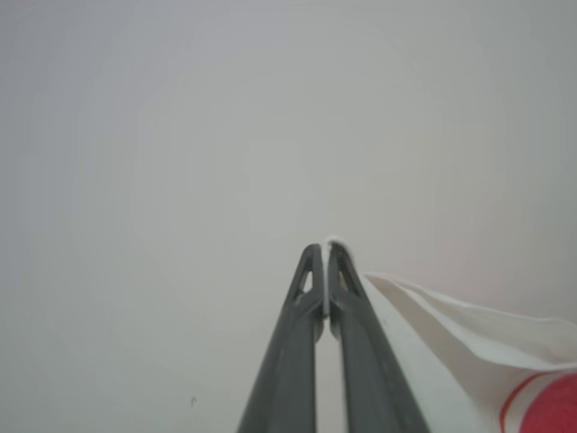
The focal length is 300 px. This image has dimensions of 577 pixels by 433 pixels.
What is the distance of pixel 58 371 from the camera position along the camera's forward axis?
269 millimetres

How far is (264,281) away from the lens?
0.27m

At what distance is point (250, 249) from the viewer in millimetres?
272

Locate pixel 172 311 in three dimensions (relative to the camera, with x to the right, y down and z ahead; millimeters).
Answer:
(-98, 81, 264)

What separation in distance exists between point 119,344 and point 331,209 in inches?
8.46

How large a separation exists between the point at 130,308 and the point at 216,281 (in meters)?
0.07

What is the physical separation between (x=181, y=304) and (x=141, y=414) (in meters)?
0.10

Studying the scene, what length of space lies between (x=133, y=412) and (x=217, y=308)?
111mm

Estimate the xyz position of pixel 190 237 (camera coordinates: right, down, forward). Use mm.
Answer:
(-87, 18, 275)

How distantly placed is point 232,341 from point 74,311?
5.39 inches

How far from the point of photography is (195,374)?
0.26 meters

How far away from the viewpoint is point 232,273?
0.27m

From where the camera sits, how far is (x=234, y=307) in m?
0.27

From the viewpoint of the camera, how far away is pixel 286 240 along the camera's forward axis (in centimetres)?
27.2

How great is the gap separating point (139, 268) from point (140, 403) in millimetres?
113

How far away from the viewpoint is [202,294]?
0.872ft

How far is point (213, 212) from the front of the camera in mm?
278

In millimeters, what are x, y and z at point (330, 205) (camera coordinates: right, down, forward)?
(40, -10, 275)
